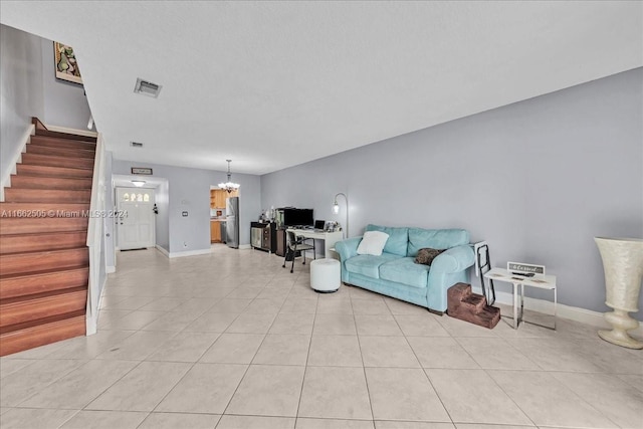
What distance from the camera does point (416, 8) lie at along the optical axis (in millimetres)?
1508

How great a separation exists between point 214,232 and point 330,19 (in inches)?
346

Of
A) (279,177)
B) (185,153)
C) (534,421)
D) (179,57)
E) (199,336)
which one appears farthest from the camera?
(279,177)

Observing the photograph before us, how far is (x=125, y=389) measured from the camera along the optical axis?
1629mm

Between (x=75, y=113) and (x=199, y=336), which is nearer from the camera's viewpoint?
(x=199, y=336)

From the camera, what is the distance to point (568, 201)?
2596mm

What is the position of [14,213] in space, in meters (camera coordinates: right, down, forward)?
(-3.61, -0.01, 2.81)

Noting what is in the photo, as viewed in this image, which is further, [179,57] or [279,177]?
[279,177]

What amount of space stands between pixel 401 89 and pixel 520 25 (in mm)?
1017

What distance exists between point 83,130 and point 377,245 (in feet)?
21.7

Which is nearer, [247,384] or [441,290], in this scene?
[247,384]

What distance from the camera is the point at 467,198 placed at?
3.38 meters

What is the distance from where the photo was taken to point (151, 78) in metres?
2.27

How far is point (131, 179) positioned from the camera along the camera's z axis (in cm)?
620

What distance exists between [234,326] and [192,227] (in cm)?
497

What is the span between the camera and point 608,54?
6.66 feet

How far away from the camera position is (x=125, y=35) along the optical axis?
5.61ft

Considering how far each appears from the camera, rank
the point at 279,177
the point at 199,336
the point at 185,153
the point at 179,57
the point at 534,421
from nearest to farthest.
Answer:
the point at 534,421, the point at 179,57, the point at 199,336, the point at 185,153, the point at 279,177

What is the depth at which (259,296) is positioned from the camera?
11.2 ft

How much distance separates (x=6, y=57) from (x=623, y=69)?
7038mm

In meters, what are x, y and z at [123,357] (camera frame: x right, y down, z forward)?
(-1.66, 1.19, 2.00)

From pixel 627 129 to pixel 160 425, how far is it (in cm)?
444

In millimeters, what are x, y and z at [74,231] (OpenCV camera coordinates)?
(-3072, 213, 2979)
